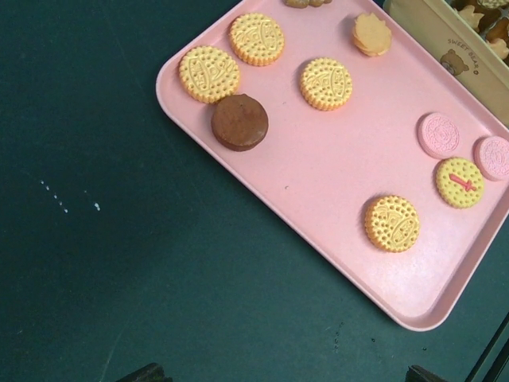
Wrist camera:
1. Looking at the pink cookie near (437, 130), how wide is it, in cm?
Roughly 4.1 cm.
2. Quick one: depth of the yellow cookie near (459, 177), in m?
The camera is 0.317 m from the yellow cookie near (459, 177).
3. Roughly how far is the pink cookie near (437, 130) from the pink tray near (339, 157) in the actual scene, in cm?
Best guess: 10.2 cm.
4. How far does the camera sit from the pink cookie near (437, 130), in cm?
Estimated at 32.3 cm.
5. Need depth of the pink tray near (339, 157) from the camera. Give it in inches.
11.8 in, roughly.
